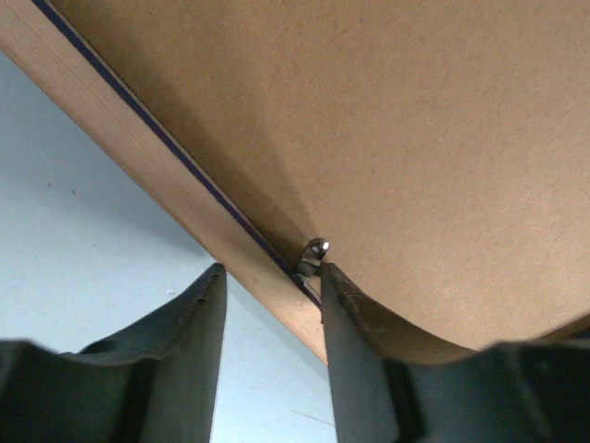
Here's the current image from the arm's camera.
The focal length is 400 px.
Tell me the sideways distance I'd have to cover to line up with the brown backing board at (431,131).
right 0.052 m

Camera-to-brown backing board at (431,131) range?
0.129 m

